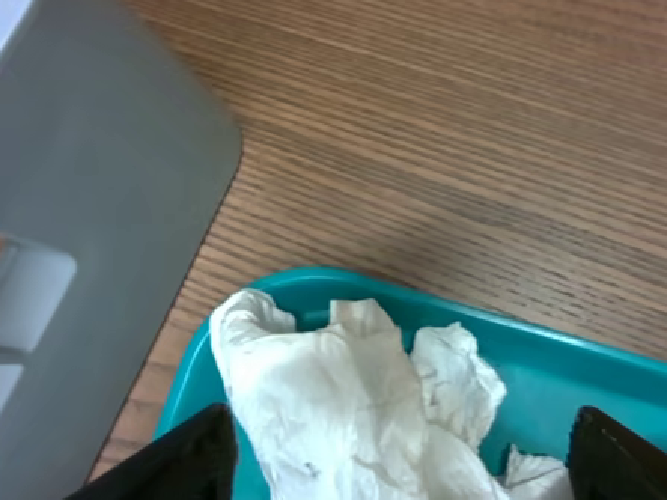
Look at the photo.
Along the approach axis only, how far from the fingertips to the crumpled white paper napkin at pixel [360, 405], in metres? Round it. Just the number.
0.03
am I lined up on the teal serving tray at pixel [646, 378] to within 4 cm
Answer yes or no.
no
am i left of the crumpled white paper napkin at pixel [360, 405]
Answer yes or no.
no
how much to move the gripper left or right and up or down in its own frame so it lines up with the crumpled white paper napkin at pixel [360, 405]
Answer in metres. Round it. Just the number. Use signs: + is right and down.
[-0.01, 0.02]
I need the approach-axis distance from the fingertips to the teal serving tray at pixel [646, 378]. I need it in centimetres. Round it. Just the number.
6
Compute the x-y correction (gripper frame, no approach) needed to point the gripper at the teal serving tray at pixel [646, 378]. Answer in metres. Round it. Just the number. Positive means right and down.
[0.08, 0.04]
